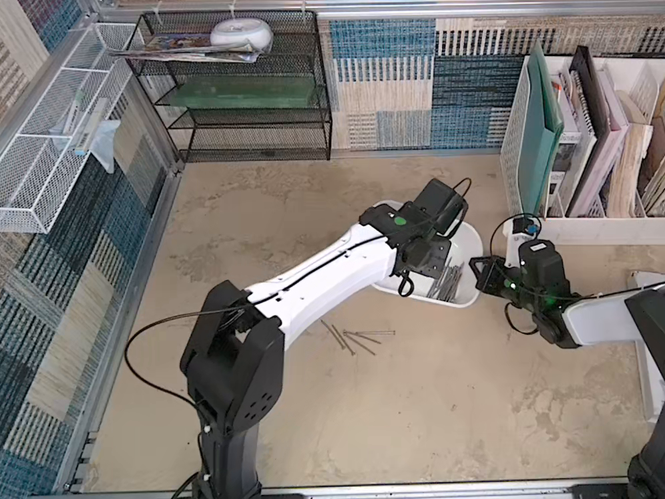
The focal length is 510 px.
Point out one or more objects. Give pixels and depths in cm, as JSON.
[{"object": "green folder in organizer", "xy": [541, 130], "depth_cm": 83.5}, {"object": "black binder in organizer", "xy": [582, 67], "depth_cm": 94.3}, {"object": "black wire mesh shelf", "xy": [226, 86], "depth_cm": 108.9}, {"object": "magazines on black shelf", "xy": [243, 42], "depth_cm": 80.4}, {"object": "white desktop file organizer", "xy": [597, 151], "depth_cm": 86.9}, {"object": "white round device on shelf", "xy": [252, 33], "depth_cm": 89.9}]
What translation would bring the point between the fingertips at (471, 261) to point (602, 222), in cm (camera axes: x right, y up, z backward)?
25.9, 7.6, -1.3
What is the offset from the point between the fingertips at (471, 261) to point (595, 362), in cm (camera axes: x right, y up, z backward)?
21.1, -17.2, 7.3
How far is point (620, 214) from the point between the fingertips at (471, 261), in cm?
30.7
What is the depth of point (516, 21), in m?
1.012
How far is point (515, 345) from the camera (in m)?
0.925
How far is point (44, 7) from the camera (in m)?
0.830
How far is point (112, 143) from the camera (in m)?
0.794
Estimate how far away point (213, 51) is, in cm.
81.0
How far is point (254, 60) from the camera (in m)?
0.835
